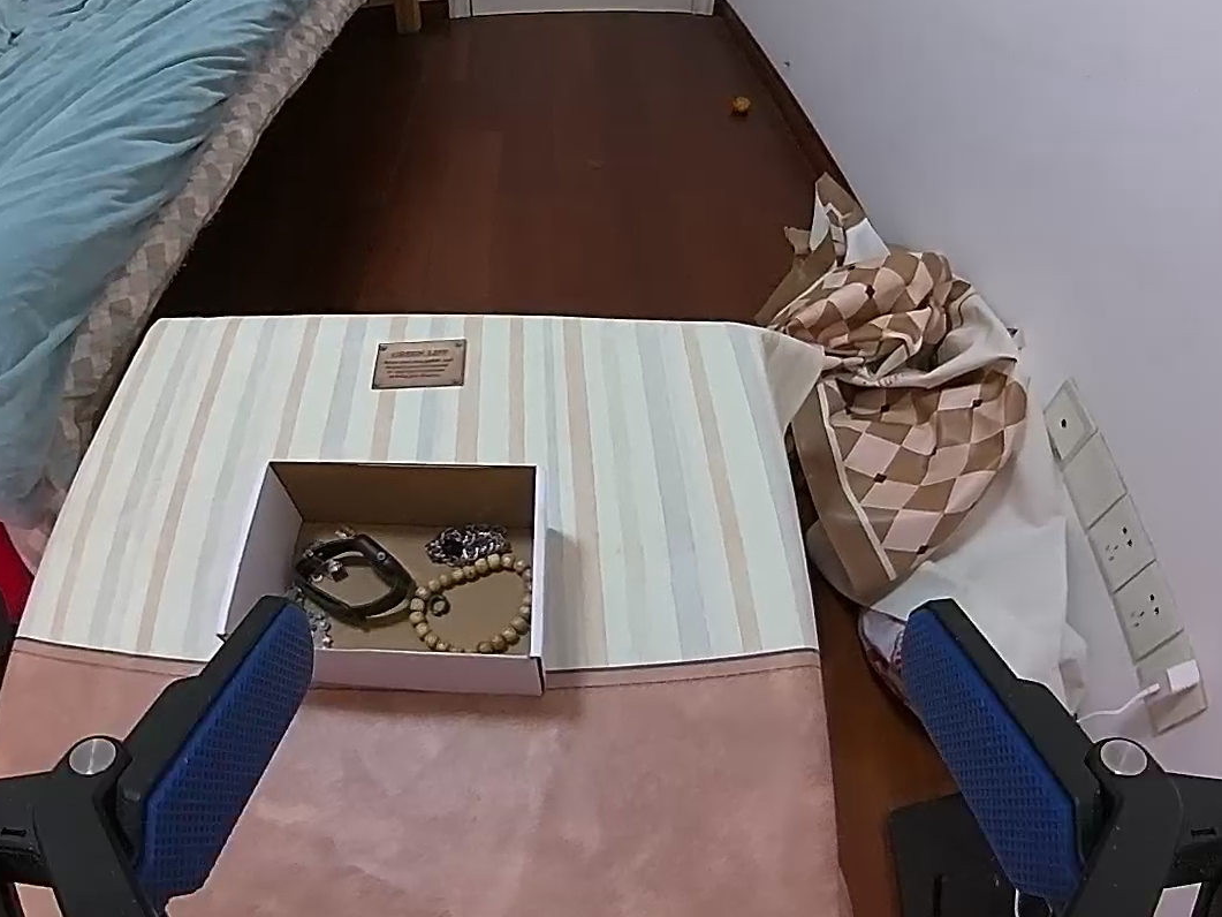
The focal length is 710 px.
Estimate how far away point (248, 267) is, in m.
1.321
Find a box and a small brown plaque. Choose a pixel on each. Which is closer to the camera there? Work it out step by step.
Box: at (306, 499), depth ≈ 43.5 cm
Small brown plaque: at (409, 363), depth ≈ 55.7 cm
Compare the depths: 43.5 < 55.7
Closer to the camera: box
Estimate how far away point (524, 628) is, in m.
0.416
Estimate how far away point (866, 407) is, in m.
0.913
